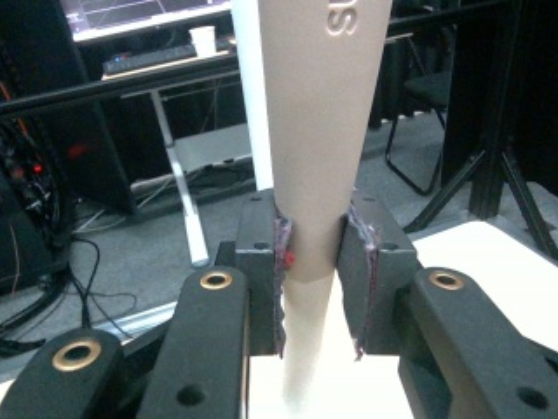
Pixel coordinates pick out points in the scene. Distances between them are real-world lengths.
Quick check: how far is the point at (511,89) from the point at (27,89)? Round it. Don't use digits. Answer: six feet
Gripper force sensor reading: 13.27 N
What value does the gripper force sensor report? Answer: 13.27 N
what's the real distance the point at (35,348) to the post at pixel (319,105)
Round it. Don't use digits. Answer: five feet
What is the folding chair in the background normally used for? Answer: It is normally used for a person to sit on.
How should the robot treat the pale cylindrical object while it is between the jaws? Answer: Grip it firmly but gently, keeping it upright.
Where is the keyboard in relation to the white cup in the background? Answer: Next to the cup, on the desk.
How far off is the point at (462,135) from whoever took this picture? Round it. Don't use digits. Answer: five feet
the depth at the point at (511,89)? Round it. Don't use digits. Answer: four feet
